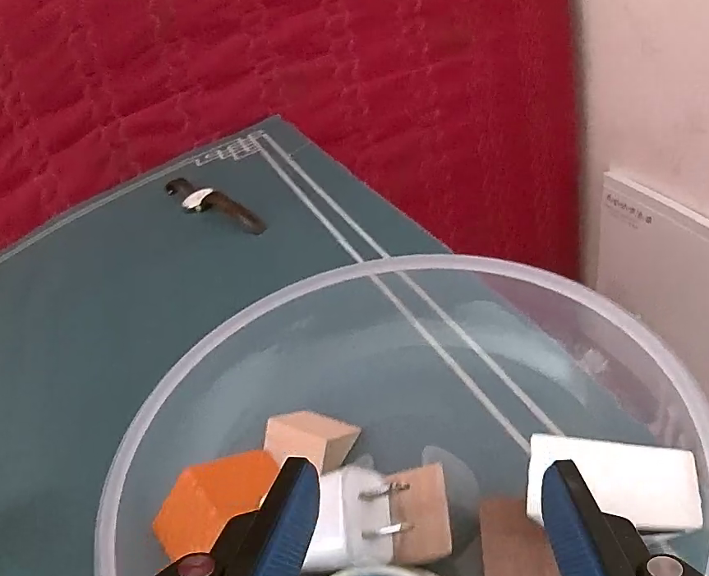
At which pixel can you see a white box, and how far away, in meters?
(623, 479), 0.130 meters

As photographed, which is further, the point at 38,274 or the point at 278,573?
the point at 38,274

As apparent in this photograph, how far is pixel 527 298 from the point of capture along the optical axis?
0.216 m

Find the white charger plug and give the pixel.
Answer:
(348, 516)

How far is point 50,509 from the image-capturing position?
0.681ft

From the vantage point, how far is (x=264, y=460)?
7.17 inches

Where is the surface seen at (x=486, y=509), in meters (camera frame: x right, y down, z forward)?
(0.042, 0.072, 0.149)

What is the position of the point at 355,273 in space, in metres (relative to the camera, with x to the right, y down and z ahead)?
(0.000, -0.007, 0.241)

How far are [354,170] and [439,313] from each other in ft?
1.509

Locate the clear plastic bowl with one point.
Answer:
(697,438)

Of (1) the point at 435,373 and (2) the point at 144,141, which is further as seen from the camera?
(2) the point at 144,141

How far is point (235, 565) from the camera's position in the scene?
0.077 metres

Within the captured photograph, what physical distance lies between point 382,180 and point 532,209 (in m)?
0.296

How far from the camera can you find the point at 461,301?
234 millimetres

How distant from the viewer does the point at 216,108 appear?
0.568m

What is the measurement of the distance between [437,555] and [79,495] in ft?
0.598

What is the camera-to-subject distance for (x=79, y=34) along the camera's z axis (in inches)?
18.10

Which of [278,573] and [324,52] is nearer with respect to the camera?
[278,573]

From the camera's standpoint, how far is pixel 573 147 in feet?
2.602

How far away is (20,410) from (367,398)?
0.237 metres

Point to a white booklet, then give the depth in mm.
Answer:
[697, 289], 658 mm
